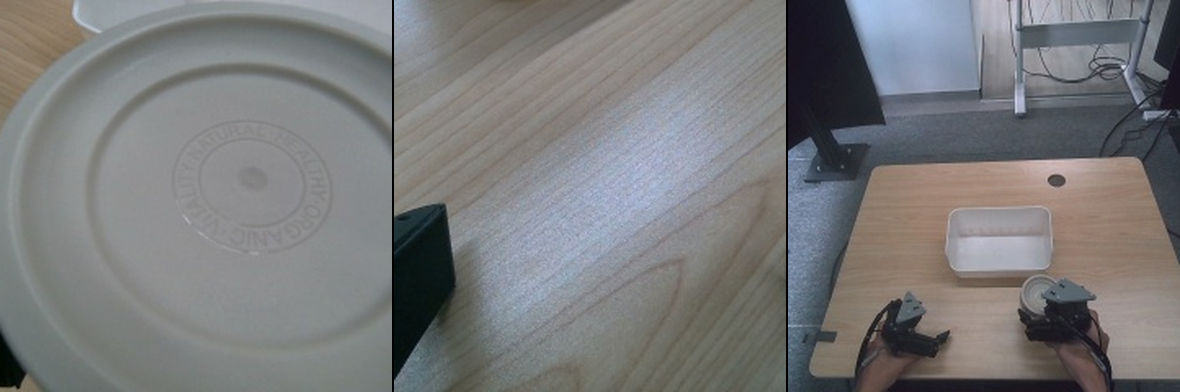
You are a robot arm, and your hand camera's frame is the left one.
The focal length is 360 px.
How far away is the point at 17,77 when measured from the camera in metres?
0.273

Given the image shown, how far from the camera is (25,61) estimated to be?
0.286 m

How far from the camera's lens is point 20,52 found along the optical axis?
29.3 centimetres

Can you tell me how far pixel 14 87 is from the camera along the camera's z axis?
0.873ft

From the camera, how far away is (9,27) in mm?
317

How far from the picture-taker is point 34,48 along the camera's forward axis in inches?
11.69

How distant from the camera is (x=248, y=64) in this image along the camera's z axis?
9.5 cm

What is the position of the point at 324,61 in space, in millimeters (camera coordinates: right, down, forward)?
(34, -36, 94)

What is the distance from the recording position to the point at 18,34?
0.310 metres

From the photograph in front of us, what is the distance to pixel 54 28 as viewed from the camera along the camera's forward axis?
1.034 ft
